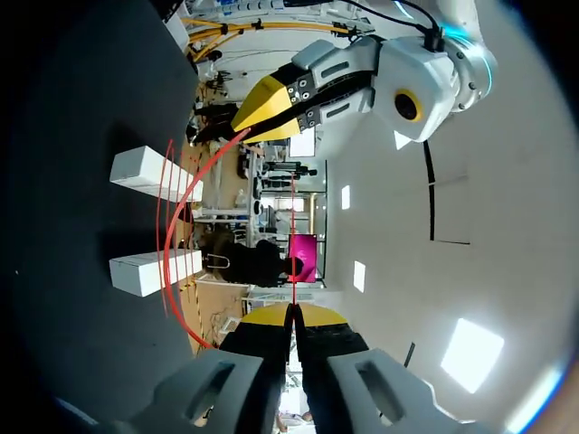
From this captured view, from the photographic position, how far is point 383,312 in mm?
2522

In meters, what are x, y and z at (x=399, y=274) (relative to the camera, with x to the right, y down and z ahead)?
(1.436, 0.724, 2.253)

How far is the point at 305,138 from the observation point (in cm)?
241.0

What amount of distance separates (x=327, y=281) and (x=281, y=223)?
3.086 m

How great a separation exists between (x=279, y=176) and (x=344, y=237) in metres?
2.339

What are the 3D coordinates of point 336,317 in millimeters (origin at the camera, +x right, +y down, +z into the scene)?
(20, 46, 81)

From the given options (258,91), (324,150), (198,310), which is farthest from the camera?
(324,150)

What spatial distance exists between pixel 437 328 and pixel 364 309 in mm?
2061

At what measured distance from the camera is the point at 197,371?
3.8cm

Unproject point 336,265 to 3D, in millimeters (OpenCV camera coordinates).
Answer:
(1260, 1298, 5446)

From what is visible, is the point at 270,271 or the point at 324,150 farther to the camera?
the point at 324,150

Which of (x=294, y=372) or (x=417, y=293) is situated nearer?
(x=417, y=293)

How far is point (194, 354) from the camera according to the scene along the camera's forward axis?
171.5 centimetres

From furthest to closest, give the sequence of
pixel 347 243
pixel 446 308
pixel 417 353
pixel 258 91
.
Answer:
pixel 347 243
pixel 417 353
pixel 446 308
pixel 258 91

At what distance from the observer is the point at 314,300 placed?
458.4 cm

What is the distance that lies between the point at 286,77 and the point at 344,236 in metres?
5.120

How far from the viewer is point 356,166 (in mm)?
4082

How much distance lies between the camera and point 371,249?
325.5cm

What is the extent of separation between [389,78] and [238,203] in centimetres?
400.6

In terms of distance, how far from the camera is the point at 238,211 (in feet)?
6.589

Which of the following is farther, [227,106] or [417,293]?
[417,293]

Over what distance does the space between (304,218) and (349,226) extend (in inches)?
63.30

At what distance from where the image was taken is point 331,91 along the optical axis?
0.132 m
